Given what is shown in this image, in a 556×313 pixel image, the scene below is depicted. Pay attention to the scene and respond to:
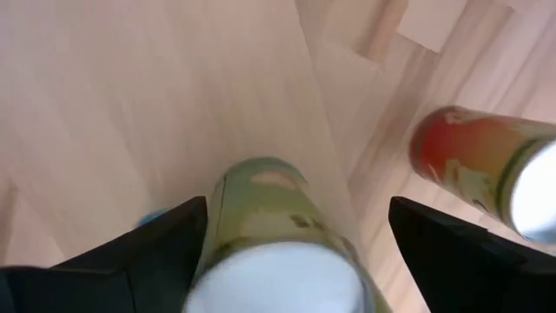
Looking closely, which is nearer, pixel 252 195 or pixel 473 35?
pixel 252 195

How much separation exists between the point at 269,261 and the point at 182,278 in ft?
0.088

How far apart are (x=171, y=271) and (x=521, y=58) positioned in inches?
11.81

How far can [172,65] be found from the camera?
6.23 inches

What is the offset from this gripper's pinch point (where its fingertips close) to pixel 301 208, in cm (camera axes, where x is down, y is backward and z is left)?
(0.3, -1.3, 0.0)

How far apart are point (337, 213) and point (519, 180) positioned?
10.4cm

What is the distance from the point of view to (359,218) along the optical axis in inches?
10.16

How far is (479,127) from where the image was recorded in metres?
0.186

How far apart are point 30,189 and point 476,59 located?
1.089 ft

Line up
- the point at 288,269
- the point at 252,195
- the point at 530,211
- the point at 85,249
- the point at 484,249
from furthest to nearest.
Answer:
1. the point at 85,249
2. the point at 530,211
3. the point at 252,195
4. the point at 288,269
5. the point at 484,249

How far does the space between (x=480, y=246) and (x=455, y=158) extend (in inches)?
5.76

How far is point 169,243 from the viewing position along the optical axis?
0.075m

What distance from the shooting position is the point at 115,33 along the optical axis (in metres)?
0.150

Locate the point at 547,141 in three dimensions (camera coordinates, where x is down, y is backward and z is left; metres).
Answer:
(-0.009, -0.146, -0.141)

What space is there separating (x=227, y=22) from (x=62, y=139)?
11.7cm

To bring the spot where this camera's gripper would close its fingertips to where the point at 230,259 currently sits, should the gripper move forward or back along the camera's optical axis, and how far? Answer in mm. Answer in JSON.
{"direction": "back", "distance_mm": 22}

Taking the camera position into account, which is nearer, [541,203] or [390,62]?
[541,203]

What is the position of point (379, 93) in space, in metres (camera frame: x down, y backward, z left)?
(-0.052, -0.226, -0.082)

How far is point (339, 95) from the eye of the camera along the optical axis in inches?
8.75

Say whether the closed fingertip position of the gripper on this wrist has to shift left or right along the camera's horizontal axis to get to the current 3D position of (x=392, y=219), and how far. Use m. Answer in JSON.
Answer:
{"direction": "right", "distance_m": 0.033}

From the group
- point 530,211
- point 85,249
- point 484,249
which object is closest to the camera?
point 484,249

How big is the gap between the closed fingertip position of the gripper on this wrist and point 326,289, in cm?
3.0

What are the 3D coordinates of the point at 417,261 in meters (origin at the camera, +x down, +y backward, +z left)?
(0.033, -0.089, -0.045)

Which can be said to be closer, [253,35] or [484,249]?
[484,249]

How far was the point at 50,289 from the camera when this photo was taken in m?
0.041

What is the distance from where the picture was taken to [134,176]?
0.571 feet

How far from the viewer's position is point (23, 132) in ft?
0.518
